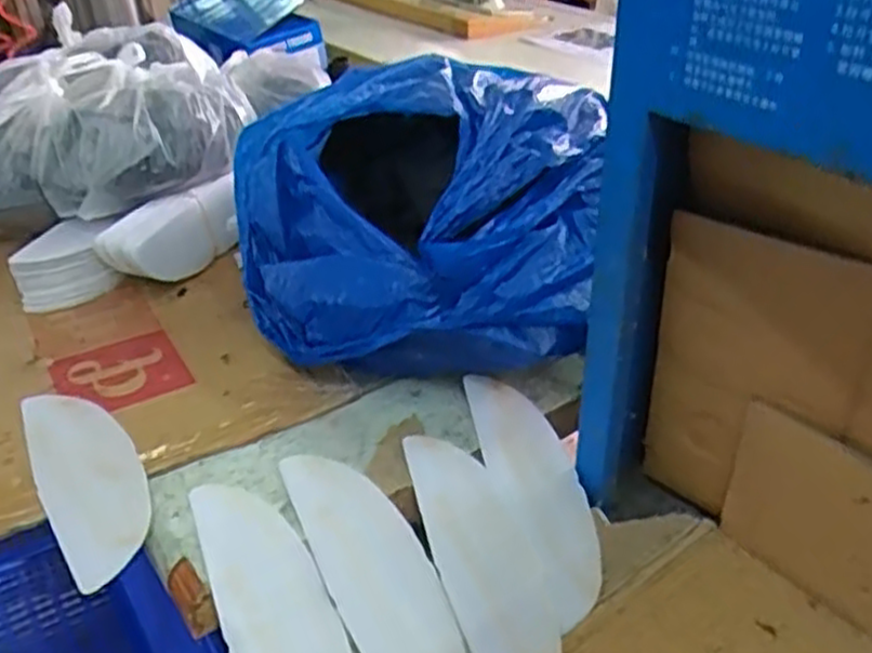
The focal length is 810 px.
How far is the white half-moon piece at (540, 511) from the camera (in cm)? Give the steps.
Endpoints: (483, 376), (591, 611)
True size ≈ 19.5 cm
Apparent size = √((591 - 483)² + (611 - 376)²) = 259 px
Distance = focal length · true size / apparent size = 810 · 19.5 / 259 = 61.0 cm
